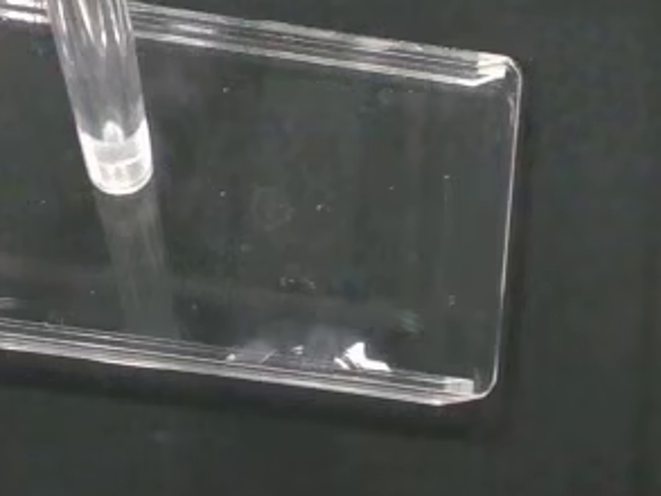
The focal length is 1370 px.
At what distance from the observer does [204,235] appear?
349 millimetres

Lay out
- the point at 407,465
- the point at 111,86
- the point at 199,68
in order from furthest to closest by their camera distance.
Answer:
the point at 199,68 > the point at 407,465 > the point at 111,86

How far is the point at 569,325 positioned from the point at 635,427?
0.099ft

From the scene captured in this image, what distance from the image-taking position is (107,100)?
0.996 ft

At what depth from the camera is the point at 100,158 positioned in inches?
12.94

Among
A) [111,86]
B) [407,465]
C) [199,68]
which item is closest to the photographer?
[111,86]

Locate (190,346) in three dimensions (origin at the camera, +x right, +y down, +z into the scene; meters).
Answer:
(-0.034, 0.024, 0.337)

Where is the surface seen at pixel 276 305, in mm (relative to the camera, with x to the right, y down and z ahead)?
(-13, 14, 343)

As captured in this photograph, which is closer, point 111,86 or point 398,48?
point 111,86

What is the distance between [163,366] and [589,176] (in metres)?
0.123

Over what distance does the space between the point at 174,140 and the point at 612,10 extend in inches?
5.05

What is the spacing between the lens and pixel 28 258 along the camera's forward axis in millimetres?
343

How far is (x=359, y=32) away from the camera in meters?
0.376

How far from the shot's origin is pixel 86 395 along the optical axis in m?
0.332

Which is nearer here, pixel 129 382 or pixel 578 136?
pixel 129 382

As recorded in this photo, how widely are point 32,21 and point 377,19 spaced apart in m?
0.092

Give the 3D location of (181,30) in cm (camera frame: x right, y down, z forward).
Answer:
(-4.0, -5.8, 37.2)

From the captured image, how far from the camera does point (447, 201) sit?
0.357 metres

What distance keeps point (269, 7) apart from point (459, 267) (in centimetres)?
9.0

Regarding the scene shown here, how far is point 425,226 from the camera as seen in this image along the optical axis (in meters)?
0.354

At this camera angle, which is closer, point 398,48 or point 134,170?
point 134,170

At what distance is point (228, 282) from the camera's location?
0.344m
